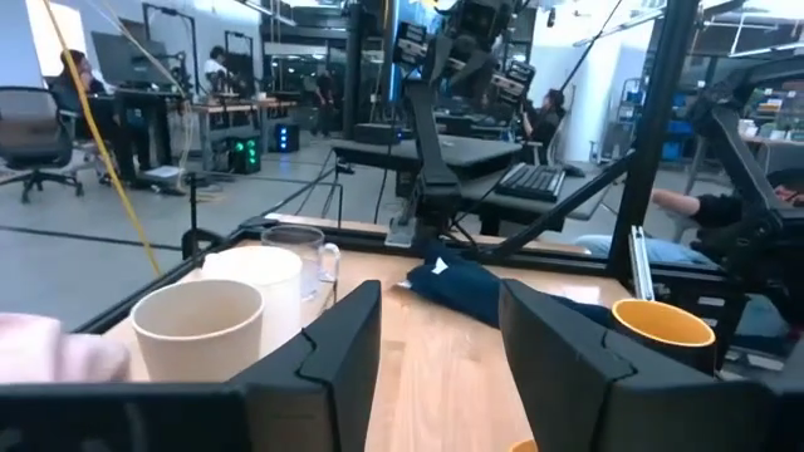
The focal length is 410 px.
- how far do the fingers have to go forward to get to the beige cup at (196, 320)
- 16.7 centimeters.
- Work out how much the end effector should move sideways and vertically to point at the pink cloth at (48, 355).
- 13.7 centimeters to the left, then 3.6 centimeters down.
- Going 1 centimeter along the direction the fingers point: short of the pink cloth at (48, 355) still? Yes or no?
- Yes.
- alignment move for the beige cup at (196, 320)?
- 16.8 centimeters to the left, then 11.4 centimeters down.
